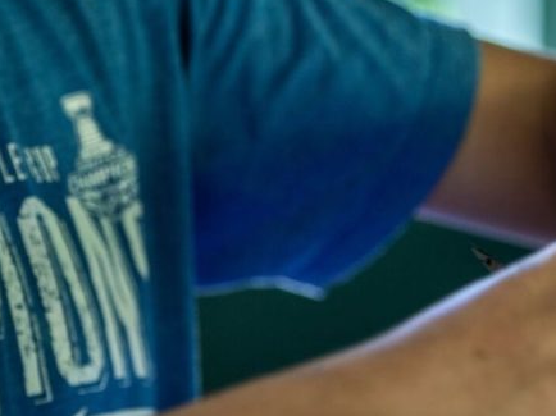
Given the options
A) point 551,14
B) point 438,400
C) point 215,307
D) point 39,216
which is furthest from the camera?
point 551,14

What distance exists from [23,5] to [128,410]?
391 mm

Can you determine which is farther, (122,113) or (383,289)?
(383,289)

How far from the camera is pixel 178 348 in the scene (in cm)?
153

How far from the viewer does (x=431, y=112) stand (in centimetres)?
158

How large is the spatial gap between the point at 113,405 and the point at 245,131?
0.34 metres

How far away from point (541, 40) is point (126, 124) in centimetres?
362

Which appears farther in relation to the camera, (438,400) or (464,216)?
(464,216)

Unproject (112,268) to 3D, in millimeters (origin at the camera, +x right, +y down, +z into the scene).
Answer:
(-154, 56, 1414)

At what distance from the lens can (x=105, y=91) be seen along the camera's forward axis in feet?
4.75

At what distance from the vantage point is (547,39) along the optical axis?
16.2 feet

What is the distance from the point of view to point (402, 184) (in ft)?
5.28

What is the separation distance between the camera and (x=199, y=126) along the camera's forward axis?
1.57 meters

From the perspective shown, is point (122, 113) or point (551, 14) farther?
point (551, 14)

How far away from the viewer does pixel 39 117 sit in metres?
1.39

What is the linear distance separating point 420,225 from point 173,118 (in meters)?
2.51

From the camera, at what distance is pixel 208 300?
142 inches

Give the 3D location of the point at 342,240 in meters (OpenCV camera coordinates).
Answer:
(0.07, 0.04, 1.67)

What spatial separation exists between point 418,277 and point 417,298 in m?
0.06

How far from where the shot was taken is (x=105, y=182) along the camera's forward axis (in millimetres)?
1429

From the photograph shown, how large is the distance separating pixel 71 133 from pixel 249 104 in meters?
0.23

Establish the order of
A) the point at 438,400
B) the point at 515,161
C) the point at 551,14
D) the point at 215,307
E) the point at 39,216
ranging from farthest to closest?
1. the point at 551,14
2. the point at 215,307
3. the point at 515,161
4. the point at 39,216
5. the point at 438,400

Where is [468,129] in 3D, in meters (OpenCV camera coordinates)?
(0.20, -0.08, 1.59)
